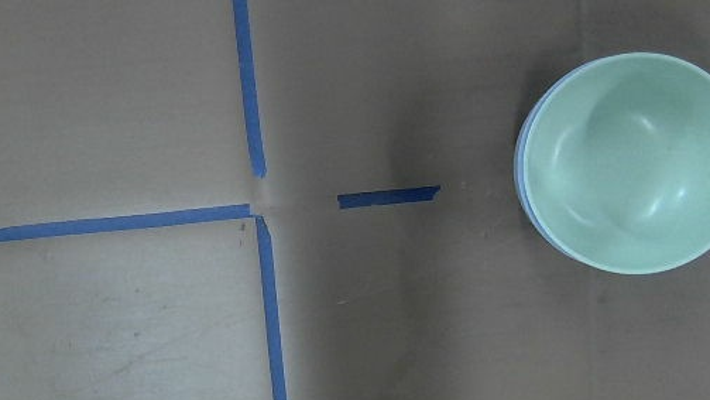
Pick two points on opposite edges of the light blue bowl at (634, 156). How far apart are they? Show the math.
Actual span ≈ 13.8 cm
Edge pixels: (633, 54), (633, 273)
Span in pixels = 273 − 54 = 219 px
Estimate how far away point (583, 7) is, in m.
0.456
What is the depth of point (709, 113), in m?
0.415
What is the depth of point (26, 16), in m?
0.450
